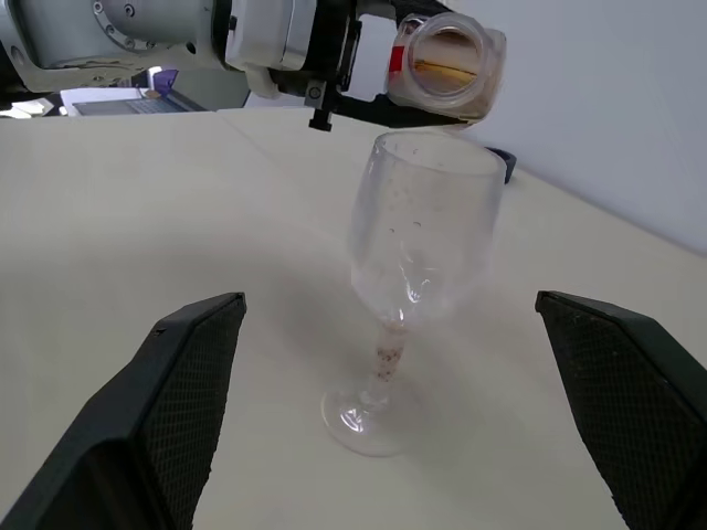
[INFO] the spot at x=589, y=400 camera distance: 83 mm
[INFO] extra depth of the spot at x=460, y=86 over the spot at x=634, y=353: 132 mm
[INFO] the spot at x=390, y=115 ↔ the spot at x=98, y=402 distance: 197 mm
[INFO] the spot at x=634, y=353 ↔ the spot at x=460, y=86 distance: 165 mm
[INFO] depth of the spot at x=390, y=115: 223 mm
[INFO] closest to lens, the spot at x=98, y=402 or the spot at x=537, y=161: the spot at x=98, y=402
